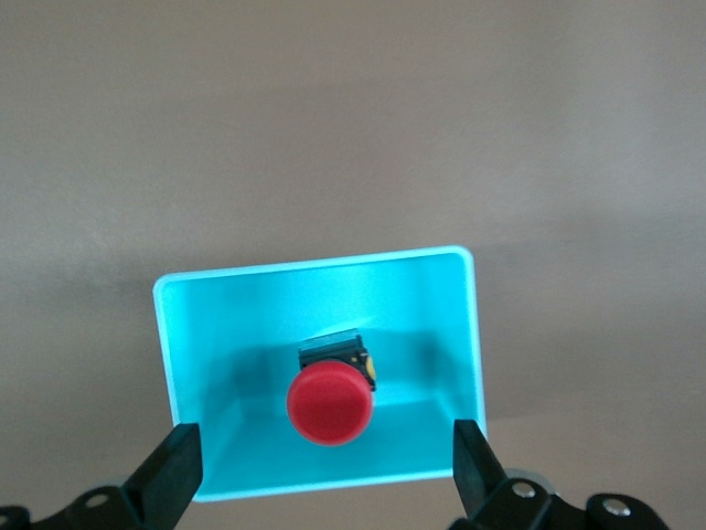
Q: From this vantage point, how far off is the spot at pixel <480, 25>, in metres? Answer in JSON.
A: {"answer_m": 0.250}
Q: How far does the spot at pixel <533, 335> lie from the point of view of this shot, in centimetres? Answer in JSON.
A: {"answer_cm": 26.8}
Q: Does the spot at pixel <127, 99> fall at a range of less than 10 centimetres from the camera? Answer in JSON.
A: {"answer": false}
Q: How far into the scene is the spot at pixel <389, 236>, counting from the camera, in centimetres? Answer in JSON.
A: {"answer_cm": 26.0}
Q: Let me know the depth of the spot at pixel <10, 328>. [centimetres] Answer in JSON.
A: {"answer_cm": 26.3}
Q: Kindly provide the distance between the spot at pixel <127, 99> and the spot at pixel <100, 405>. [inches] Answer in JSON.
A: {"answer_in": 7.4}
